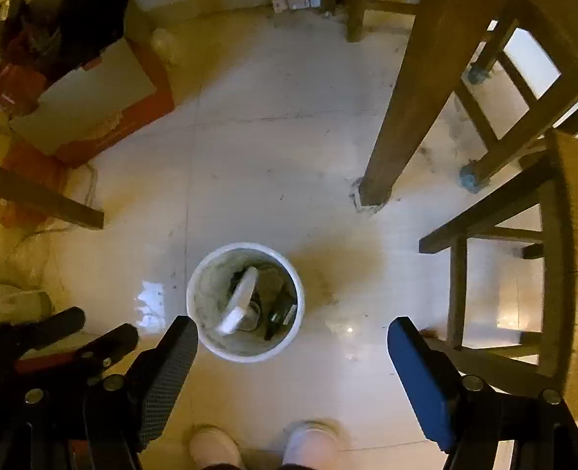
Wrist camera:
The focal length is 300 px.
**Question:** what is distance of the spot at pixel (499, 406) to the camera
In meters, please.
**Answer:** About 0.060 m from the camera.

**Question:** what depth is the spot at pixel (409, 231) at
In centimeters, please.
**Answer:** Close to 60.9 cm.

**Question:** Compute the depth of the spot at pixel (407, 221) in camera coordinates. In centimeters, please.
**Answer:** It's roughly 61.4 cm from the lens.

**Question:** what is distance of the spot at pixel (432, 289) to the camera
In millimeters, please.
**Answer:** About 581 mm.

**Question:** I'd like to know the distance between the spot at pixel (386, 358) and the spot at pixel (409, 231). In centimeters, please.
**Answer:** I get 27.1 cm.

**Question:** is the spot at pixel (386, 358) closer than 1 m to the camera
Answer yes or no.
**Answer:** yes

